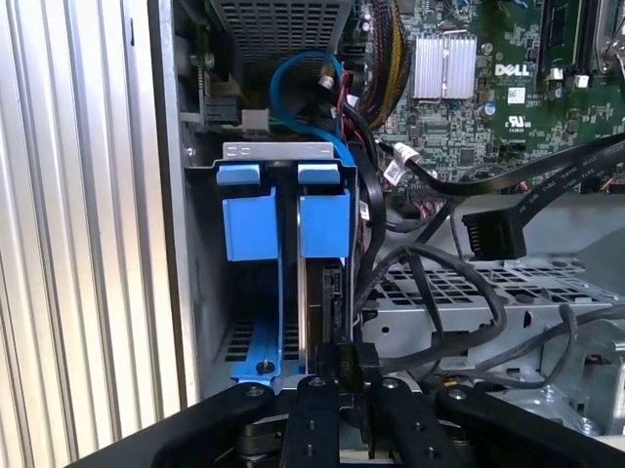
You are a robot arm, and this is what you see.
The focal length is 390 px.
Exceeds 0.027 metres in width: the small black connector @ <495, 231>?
no
